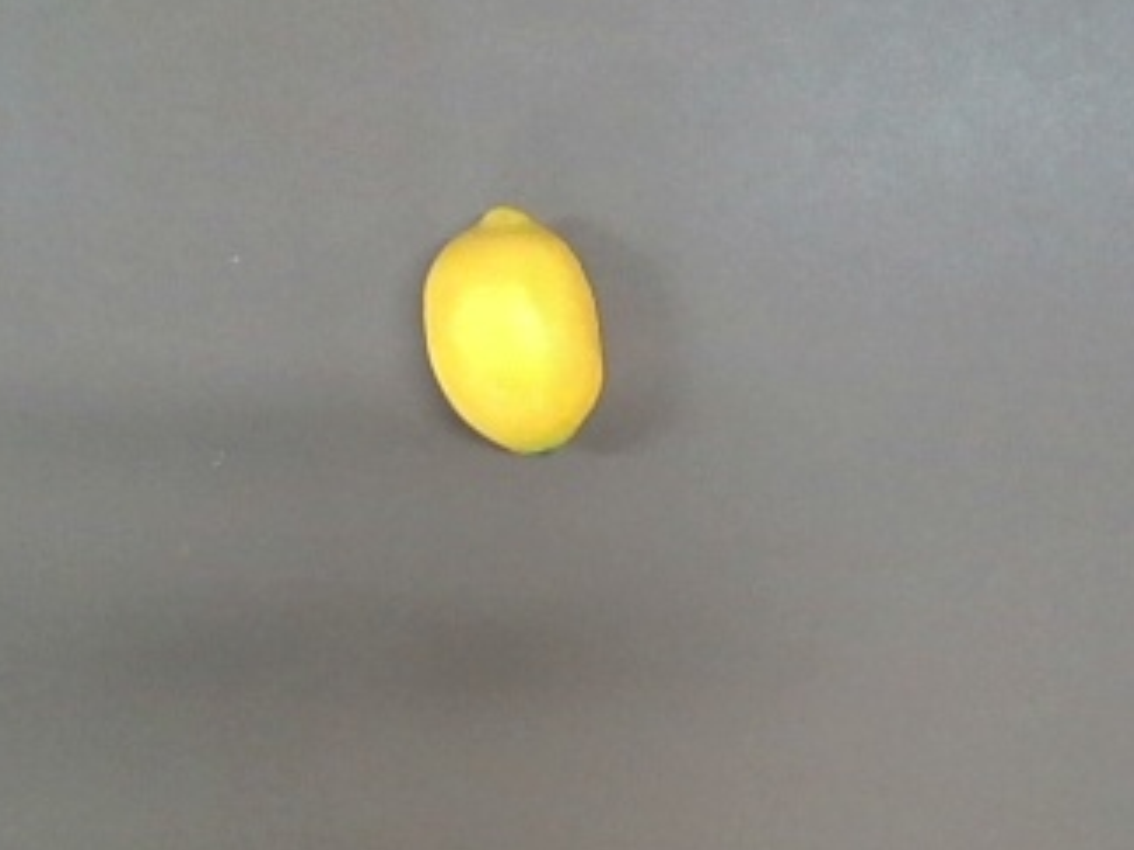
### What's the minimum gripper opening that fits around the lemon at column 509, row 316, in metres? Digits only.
0.064

